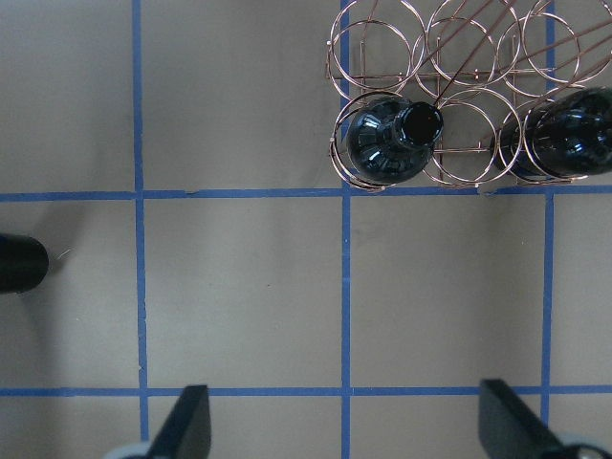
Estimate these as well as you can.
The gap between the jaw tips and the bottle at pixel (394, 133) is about 0.174 metres.
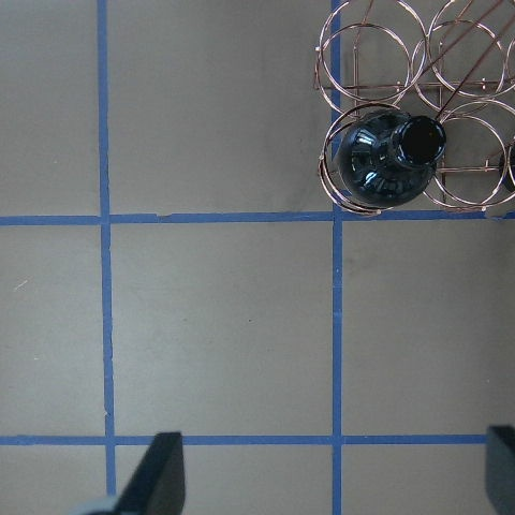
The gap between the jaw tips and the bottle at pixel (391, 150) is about 0.177 metres.
